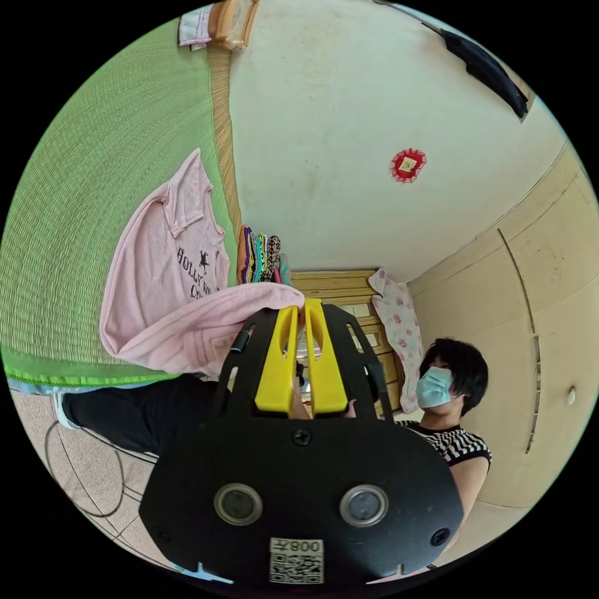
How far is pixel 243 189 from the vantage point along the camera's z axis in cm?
89.6

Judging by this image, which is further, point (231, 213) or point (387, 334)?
point (387, 334)

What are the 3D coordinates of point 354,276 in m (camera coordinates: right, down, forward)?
(0.637, -0.359, 2.057)

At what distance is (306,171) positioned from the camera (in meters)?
0.837

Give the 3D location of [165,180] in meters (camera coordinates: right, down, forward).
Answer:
(-0.278, -0.256, 0.236)

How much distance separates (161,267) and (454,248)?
9.385 ft

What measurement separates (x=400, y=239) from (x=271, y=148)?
1.484m

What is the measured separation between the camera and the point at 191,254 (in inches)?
15.41

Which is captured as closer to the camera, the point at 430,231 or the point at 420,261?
the point at 430,231

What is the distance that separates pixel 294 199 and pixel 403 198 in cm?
82.4

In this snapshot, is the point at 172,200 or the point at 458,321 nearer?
the point at 172,200

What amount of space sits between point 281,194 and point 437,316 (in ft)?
9.141

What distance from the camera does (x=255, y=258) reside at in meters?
1.090

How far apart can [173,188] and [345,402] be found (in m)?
0.451

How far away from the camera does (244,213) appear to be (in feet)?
3.602

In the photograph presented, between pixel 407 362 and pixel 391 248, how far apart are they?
129.3cm

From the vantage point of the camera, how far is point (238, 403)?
2.39 inches

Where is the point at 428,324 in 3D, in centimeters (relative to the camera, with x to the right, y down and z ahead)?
(211.7, 31.7, 247.9)

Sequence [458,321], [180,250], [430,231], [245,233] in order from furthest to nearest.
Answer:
[458,321] → [430,231] → [245,233] → [180,250]

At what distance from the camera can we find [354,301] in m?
1.970

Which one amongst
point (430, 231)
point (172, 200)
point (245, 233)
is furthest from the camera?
point (430, 231)

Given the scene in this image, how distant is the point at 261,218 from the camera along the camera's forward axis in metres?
1.173

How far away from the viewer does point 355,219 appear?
4.218 ft
